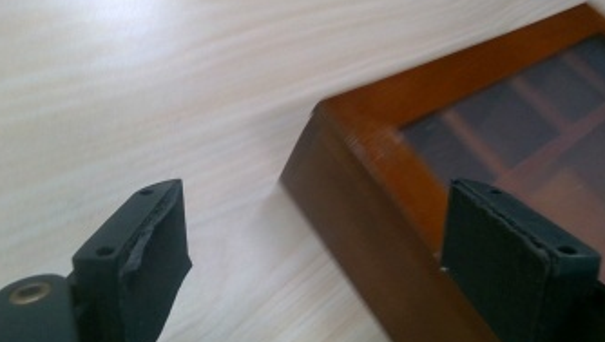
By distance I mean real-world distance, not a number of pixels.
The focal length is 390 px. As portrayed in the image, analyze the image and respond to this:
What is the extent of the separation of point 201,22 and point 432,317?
21.4 cm

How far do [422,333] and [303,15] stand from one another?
22.4 cm

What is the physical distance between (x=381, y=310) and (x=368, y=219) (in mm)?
45

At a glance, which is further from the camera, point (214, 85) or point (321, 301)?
point (214, 85)

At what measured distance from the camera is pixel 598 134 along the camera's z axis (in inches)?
8.96

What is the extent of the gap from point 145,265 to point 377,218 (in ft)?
0.34

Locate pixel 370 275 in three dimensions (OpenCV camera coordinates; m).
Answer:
(0.029, 0.046, 0.174)

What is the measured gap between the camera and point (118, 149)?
0.18 meters

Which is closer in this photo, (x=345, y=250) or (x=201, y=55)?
(x=345, y=250)

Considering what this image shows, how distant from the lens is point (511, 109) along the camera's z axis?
0.21 meters

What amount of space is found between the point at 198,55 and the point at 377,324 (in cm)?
17.9

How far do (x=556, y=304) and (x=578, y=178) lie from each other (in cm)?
17.0

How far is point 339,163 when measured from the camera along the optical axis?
0.16m

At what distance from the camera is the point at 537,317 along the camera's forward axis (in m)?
0.07

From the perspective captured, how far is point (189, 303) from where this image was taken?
0.16 meters

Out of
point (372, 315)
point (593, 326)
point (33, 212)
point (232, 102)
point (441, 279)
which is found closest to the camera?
point (593, 326)

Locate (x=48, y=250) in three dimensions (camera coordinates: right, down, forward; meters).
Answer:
(-0.104, 0.032, 0.152)

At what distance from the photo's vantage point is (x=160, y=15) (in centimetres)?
24.2

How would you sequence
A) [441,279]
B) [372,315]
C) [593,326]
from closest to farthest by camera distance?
[593,326] < [441,279] < [372,315]

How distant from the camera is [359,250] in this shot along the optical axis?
173mm

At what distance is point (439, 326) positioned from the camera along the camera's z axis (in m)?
0.15

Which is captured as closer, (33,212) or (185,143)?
(33,212)

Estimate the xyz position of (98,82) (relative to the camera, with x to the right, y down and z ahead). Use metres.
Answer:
(-0.108, -0.047, 0.201)
